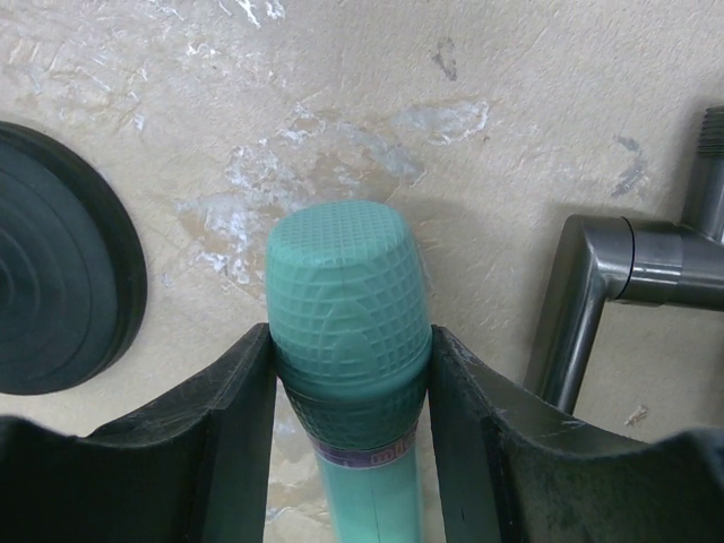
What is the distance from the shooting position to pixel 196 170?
177 millimetres

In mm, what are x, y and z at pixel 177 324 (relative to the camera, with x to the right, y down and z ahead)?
(-75, 21, 198)

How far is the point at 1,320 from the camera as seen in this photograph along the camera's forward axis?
186 millimetres

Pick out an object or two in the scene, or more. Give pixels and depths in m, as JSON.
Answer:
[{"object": "grey metal bar", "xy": [662, 272], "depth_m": 0.146}]

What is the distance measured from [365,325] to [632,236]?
0.09 meters

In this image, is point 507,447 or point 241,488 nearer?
point 507,447

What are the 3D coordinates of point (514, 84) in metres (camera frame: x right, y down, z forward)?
(0.049, -0.060, 0.157)

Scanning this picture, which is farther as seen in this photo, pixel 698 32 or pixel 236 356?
pixel 698 32

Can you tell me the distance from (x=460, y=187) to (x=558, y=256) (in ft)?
0.13

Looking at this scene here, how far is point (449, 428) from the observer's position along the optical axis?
0.11 metres

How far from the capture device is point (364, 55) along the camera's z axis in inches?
6.27

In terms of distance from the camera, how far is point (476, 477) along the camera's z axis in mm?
81

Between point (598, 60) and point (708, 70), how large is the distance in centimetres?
3.3

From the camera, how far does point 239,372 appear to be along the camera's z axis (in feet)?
0.33

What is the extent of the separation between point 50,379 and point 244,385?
14.2 cm

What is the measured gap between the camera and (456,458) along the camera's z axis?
0.10 meters

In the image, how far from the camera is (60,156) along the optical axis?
17.4 centimetres
